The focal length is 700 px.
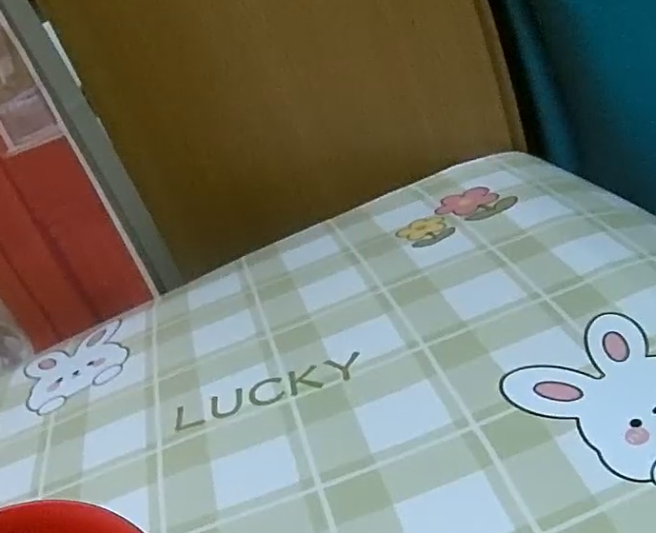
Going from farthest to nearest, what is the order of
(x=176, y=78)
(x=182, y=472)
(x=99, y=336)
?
(x=176, y=78), (x=99, y=336), (x=182, y=472)

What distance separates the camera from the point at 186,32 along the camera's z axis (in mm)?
488

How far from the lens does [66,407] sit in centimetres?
38.0

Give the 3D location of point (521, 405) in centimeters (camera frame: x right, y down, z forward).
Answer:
(7.9, 5.2, 27.6)

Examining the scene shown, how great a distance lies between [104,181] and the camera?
1.578ft

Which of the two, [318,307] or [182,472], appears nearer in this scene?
[182,472]

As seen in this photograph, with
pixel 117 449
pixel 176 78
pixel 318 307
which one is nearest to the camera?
pixel 117 449

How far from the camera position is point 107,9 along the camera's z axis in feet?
1.550

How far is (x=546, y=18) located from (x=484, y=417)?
0.317 meters

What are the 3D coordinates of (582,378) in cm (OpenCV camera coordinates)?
(10.6, 4.0, 28.1)

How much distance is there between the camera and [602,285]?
0.333 m

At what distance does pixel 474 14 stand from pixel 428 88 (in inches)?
2.67

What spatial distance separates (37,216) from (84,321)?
3.52 inches

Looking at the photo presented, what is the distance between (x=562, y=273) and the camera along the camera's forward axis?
35.1cm

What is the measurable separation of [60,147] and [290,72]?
172 millimetres

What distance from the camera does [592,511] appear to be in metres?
0.221

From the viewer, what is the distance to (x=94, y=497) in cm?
30.1

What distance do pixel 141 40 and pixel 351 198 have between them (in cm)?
19.5

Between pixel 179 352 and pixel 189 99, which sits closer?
pixel 179 352

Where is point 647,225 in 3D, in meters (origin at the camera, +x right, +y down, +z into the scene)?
(0.182, -0.032, 0.378)

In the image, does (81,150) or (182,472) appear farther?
(81,150)

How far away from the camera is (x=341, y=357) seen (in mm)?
343

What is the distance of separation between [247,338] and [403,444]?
0.440 ft
